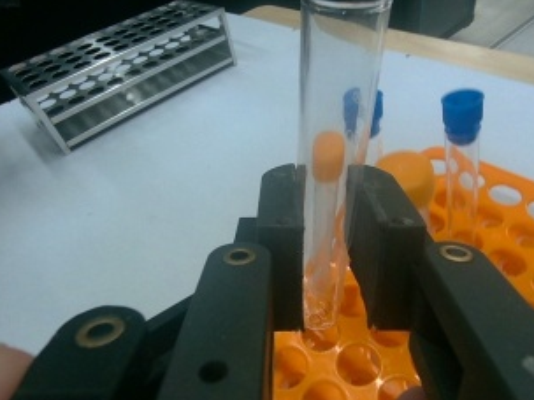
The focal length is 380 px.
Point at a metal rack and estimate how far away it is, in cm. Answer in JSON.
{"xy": [83, 85], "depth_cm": 41.3}
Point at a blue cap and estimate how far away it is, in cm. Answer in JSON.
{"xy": [461, 100], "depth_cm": 15.4}
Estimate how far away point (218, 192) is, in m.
0.33
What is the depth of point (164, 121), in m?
0.43
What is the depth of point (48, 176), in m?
0.39
